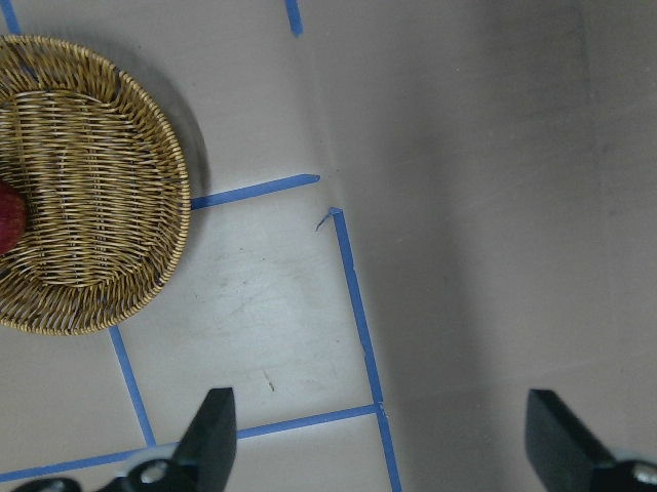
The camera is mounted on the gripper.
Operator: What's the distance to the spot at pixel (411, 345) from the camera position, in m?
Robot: It's about 0.452 meters away.
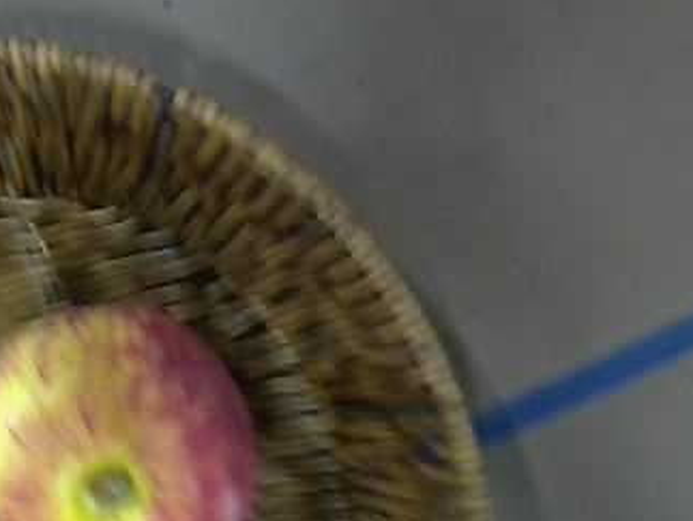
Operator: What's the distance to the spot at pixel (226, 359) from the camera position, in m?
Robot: It's about 0.257 meters away.
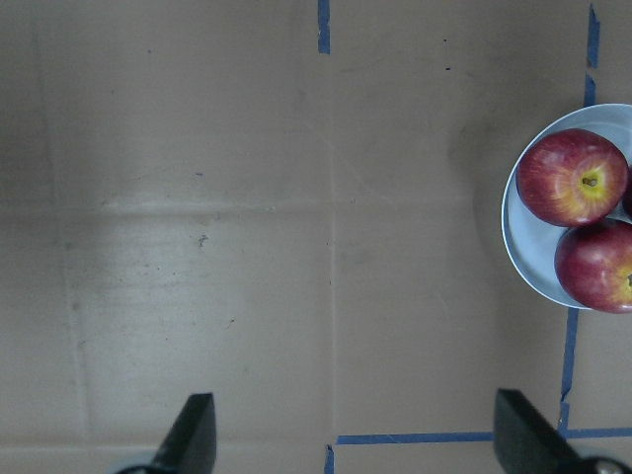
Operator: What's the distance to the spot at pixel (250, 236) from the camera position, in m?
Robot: It's about 0.421 meters away.
